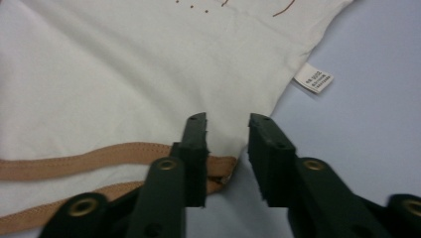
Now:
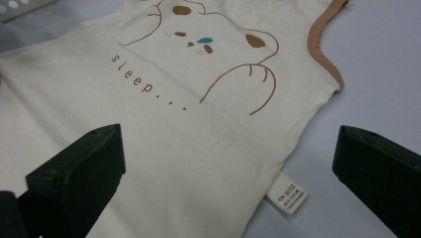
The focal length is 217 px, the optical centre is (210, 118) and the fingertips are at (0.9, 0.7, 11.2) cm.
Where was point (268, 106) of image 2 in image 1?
[291, 9]
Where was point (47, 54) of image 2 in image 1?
out of view
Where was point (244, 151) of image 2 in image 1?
[270, 45]
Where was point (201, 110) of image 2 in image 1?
[223, 12]
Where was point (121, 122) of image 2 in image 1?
[142, 24]
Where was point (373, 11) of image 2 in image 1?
out of view
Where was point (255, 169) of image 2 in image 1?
[282, 59]
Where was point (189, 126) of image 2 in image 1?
[212, 26]
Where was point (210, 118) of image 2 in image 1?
[234, 19]
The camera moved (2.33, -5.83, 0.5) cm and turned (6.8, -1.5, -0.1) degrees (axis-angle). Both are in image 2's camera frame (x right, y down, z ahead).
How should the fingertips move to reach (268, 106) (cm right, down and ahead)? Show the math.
Same point in image 1: (291, 9)
Lens distortion: small
With the camera's turn undone = (291, 9) rotated by (-6.8, 1.5, 0.1) degrees = (293, 39)
Shift in y = 39 - 106 = -67 px
Pixels from centre = 39 - 118 = -79 px
Depth = (focal length * move down - pixels from centre * move ahead) / shift = (217 * (-5.83) - (-79) * 0.5) / (-67) = (-1265.11 - (-39.5)) / (-67) = -1225.61 / (-67) = 18.3 cm
Right of the camera = (x - centre x) * depth / focal length = (268 - 210) * 18.3 / 217 = 4.9 cm
Down from the camera = (y - centre y) * depth / focal length = (106 - 118) * 18.3 / 217 = -1.0 cm
From the fingertips = (right, down, depth) - fingertips = (4.9, -1.0, 18.3) - (0.9, 0.7, 11.2) = (4.0, -1.7, 7.1) cm
Between the fingers? no
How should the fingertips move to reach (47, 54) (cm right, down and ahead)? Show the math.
Same point in image 1: out of view, so can't triangulate
Estimated depth ≈ 23.8 cm
Right of the camera ≈ -18.1 cm
Down from the camera ≈ -7.2 cm
From the fingertips = (right, down, depth) - fingertips = (-18.1, -7.2, 23.8) - (0.9, 0.7, 11.2) = (-19.0, -7.9, 12.6) cm
Between the fingers? no
